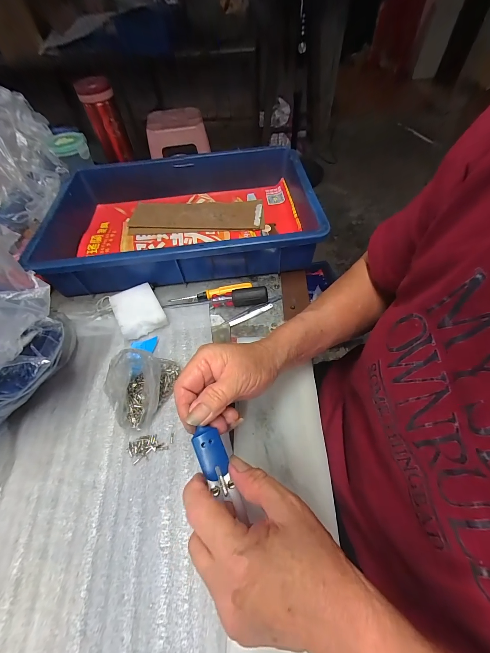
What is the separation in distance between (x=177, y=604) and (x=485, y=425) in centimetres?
25.9

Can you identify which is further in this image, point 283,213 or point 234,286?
point 283,213

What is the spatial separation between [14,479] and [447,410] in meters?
0.389

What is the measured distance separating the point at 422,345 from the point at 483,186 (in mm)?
98

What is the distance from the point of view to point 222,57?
4.968ft

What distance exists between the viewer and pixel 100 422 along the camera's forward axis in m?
0.305

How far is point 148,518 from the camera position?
250 millimetres

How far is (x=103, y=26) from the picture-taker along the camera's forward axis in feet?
4.619

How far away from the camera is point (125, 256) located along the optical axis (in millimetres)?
361

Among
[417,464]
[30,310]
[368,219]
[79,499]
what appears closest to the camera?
[417,464]

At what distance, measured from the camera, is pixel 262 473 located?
18.9cm

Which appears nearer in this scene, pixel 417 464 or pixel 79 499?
pixel 417 464

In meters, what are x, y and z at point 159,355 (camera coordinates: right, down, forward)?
(-0.111, 0.038, 0.351)

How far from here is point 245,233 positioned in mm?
487

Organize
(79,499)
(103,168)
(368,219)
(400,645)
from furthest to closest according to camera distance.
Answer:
(368,219) > (103,168) > (79,499) > (400,645)

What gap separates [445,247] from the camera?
6.78 inches

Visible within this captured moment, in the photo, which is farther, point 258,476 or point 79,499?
point 79,499

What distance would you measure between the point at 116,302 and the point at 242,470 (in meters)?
0.287

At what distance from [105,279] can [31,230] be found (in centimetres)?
19.7

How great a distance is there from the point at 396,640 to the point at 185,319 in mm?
337

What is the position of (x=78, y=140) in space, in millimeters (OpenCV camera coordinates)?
(-330, -368, 533)

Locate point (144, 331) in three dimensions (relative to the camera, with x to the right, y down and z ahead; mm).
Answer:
(-134, 7, 362)

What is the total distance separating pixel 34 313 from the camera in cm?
23.3
